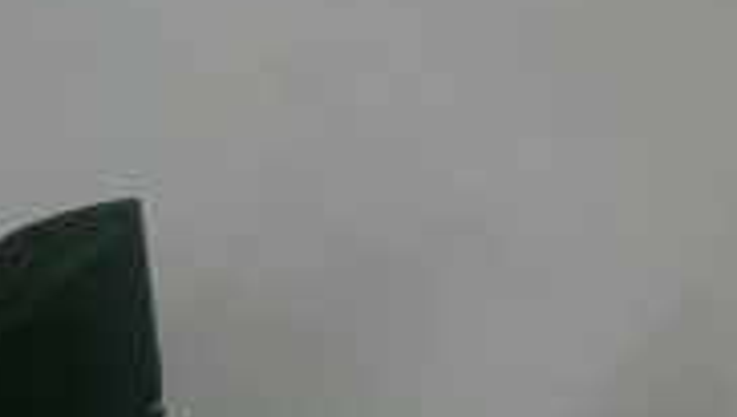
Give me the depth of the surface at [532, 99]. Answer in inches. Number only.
8.9

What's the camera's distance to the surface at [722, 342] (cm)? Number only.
18.3

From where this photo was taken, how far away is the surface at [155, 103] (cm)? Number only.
20.7

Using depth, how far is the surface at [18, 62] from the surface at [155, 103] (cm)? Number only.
3.2

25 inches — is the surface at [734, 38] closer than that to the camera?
yes

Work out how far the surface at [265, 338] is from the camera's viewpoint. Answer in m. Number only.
0.170

